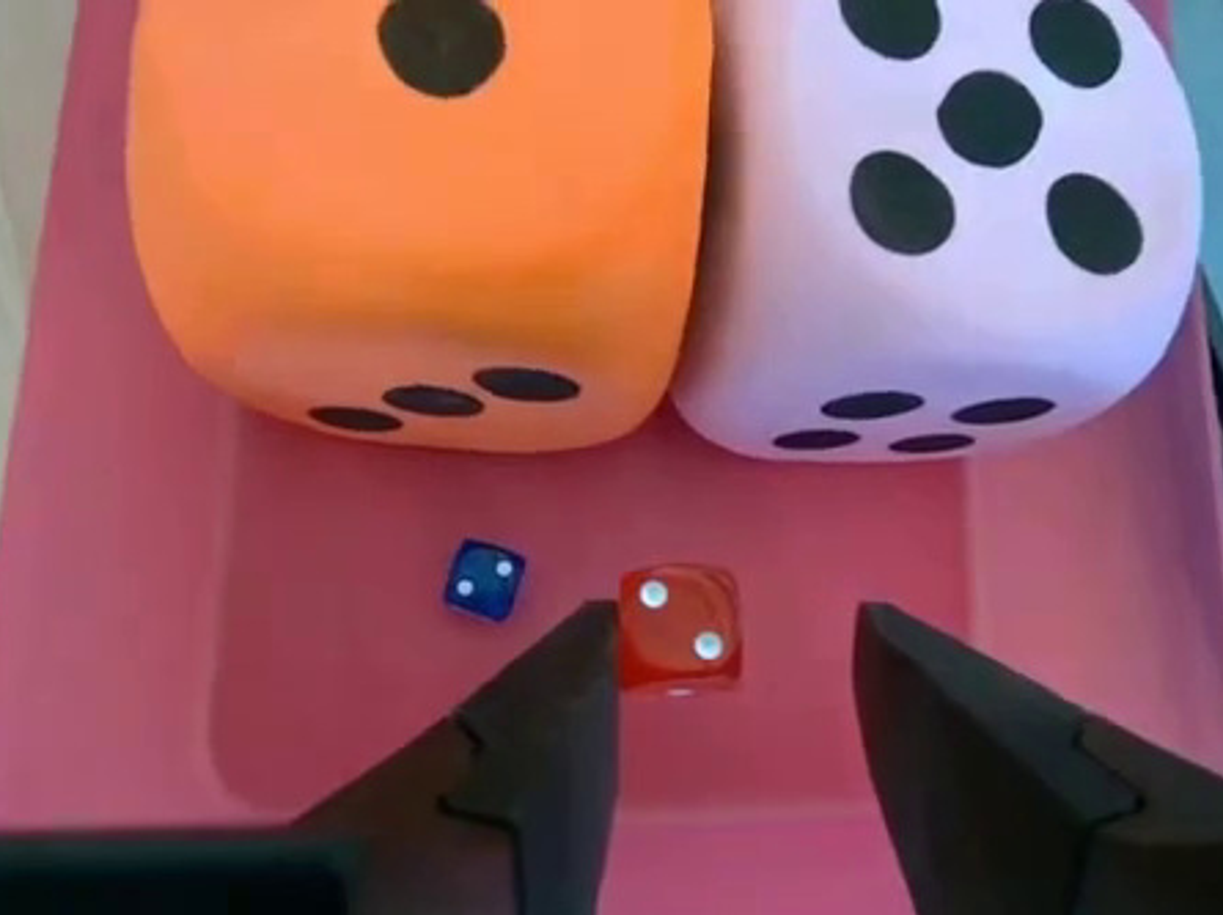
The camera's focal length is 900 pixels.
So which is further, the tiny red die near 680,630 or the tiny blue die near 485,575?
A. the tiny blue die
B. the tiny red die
A. the tiny blue die
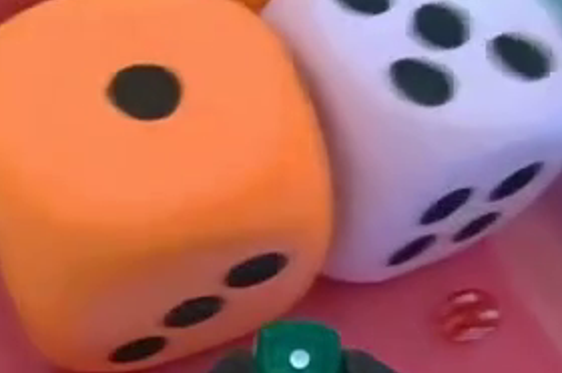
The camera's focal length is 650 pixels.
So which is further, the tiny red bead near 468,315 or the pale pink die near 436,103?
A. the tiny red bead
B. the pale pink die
A. the tiny red bead
